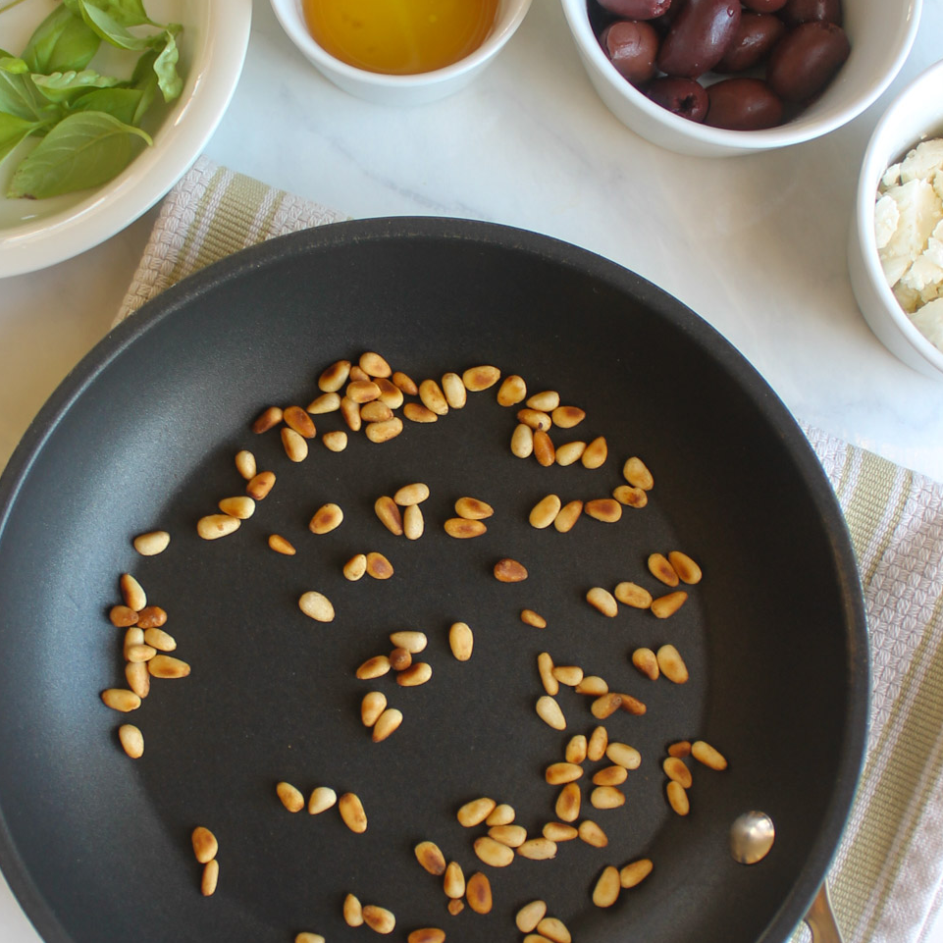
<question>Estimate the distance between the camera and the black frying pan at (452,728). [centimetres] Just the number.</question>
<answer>35.9</answer>
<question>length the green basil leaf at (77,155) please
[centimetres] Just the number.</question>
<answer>4.1</answer>
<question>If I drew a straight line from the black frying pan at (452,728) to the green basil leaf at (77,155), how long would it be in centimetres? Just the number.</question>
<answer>19.4</answer>
